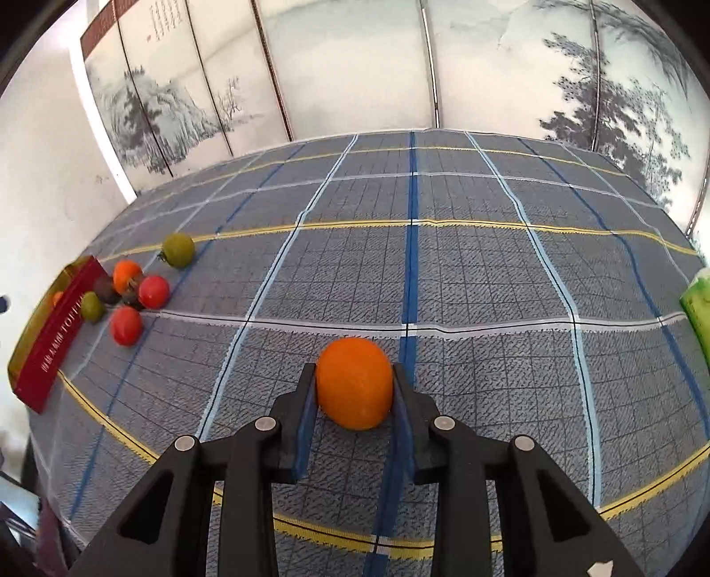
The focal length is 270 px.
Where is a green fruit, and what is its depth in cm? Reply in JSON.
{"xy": [178, 247], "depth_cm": 22.5}
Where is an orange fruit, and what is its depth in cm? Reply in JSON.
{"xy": [353, 371], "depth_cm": 10.1}
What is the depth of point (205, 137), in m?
1.03
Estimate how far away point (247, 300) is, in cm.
18.9
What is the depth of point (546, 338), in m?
0.12
